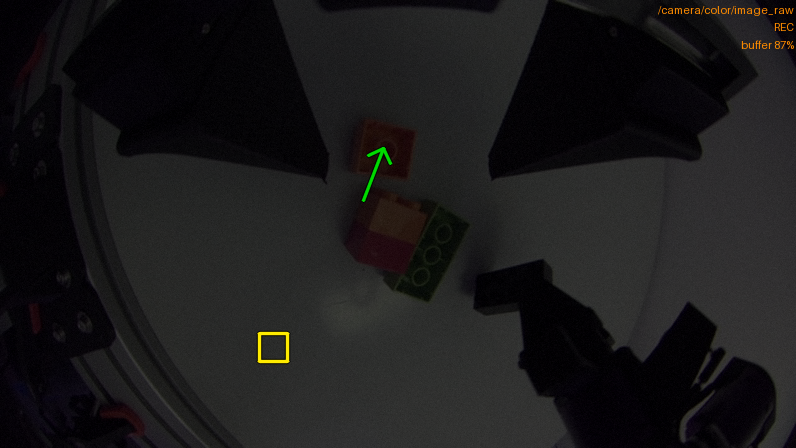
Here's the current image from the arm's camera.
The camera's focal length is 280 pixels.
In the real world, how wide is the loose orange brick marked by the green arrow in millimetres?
Approx. 36 millimetres
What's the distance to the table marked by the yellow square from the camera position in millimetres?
Approx. 174 millimetres
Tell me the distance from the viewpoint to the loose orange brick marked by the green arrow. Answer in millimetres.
Approx. 155 millimetres
